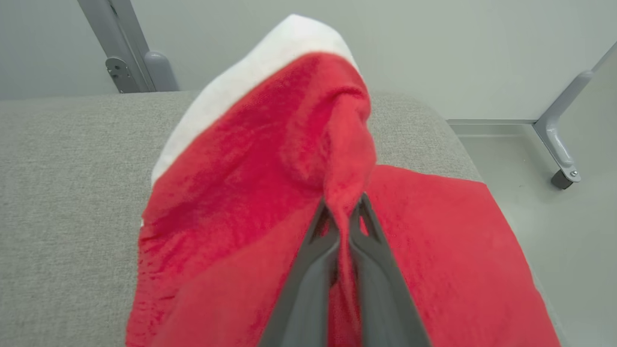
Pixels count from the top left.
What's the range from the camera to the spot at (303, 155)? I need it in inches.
5.1 inches

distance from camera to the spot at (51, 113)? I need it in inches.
11.2 inches

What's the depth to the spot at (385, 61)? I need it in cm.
62.2 centimeters

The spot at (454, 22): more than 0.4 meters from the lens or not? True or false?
true

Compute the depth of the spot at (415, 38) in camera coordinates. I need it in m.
0.582 meters

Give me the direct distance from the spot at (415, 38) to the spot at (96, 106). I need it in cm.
55.0 centimeters

